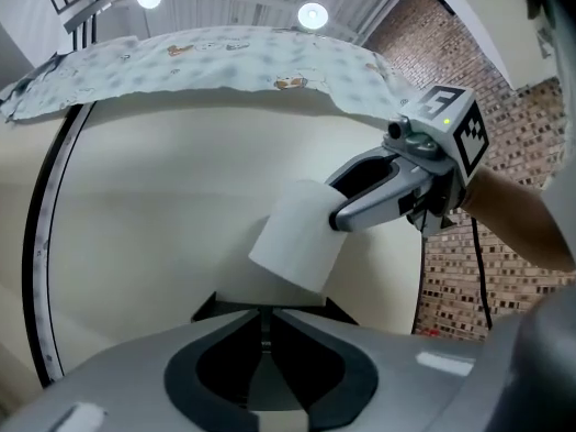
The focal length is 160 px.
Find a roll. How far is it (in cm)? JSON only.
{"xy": [298, 245], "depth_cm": 15.1}
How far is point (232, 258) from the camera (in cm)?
24.8
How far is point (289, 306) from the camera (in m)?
0.241
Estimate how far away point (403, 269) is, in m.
0.262
